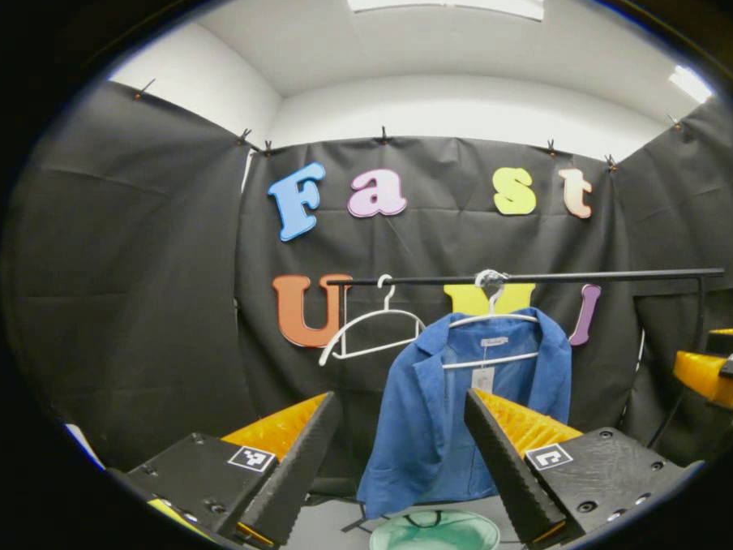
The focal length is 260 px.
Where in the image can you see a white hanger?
(492,315)

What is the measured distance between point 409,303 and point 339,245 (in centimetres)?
34.2

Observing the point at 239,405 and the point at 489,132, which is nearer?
the point at 239,405

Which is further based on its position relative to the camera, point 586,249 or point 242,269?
point 242,269

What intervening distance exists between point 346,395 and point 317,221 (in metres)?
0.736

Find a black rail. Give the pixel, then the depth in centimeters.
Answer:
(534, 277), 36.4 centimeters

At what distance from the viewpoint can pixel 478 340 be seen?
425 mm

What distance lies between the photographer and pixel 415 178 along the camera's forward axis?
0.920 m

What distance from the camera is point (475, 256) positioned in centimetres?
83.3

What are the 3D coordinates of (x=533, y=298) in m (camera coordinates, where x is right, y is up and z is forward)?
(0.567, -0.087, 0.747)

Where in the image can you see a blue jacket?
(456, 405)

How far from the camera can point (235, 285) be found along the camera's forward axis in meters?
0.950

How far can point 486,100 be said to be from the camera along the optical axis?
1.006 metres

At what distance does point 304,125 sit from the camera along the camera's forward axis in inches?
56.31

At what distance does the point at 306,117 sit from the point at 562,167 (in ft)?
5.187

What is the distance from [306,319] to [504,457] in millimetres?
897

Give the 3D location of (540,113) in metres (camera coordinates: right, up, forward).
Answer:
(0.873, 1.014, 0.884)

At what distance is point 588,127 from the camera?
805mm

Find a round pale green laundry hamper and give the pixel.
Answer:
(435, 537)

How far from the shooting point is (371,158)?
3.148 ft

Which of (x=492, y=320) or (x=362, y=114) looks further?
(x=362, y=114)
